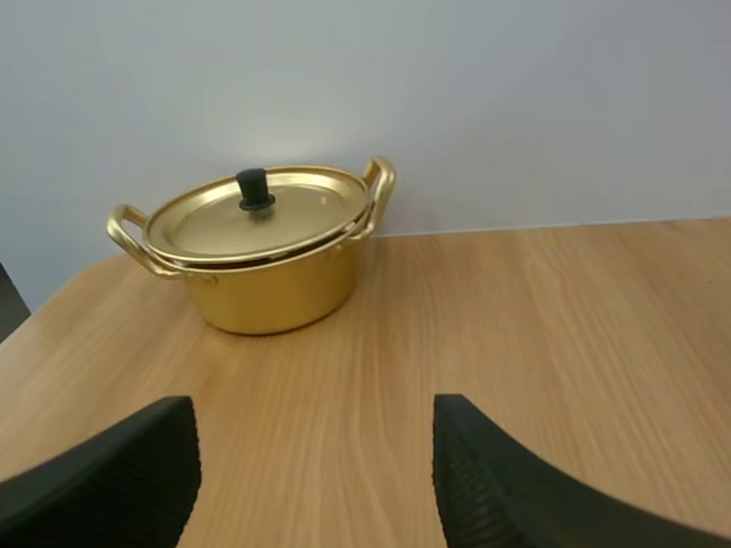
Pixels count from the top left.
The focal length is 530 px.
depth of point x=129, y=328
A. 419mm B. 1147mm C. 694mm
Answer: A. 419mm
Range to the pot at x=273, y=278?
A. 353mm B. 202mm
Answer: A. 353mm
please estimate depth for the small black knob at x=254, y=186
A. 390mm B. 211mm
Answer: A. 390mm
